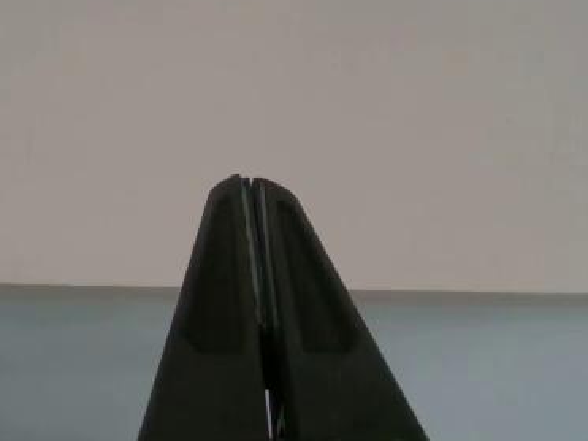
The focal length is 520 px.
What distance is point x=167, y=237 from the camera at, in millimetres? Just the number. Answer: 374
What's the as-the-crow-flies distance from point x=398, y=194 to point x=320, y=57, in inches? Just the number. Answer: 7.4
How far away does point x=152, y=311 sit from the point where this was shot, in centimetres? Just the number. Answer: 37.8
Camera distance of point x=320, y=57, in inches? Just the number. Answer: 20.9
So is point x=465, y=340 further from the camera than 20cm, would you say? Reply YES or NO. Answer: YES
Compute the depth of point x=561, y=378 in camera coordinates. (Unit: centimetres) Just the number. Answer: 48.0
